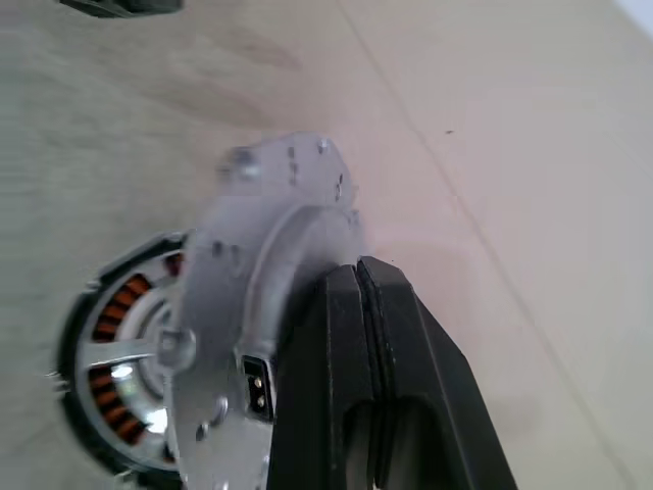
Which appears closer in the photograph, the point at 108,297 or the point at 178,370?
the point at 178,370

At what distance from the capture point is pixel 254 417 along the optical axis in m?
0.08

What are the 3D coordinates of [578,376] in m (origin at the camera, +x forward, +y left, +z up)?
(0.201, -0.129, -0.066)

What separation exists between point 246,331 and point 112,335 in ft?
0.34

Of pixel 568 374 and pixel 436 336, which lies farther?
pixel 568 374

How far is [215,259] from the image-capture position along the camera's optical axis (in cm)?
7.4

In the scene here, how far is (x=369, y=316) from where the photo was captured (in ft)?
0.23

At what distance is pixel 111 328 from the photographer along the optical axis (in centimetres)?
15.5

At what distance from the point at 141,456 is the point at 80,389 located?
0.107 ft

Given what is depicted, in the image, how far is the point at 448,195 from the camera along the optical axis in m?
0.24

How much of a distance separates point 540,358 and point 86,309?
8.23 inches

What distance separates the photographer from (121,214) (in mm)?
188

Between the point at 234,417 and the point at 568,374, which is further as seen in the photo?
the point at 568,374

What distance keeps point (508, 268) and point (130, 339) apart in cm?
19.4

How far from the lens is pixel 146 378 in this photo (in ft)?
0.49

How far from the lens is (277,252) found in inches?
3.22

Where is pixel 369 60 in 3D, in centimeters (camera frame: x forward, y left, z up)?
(29.4, -3.5, 13.5)

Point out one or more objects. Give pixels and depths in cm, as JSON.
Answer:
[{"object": "silvery spoked rotor", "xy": [138, 351], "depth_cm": 15.3}, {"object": "lid", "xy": [264, 235], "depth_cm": 8.3}]
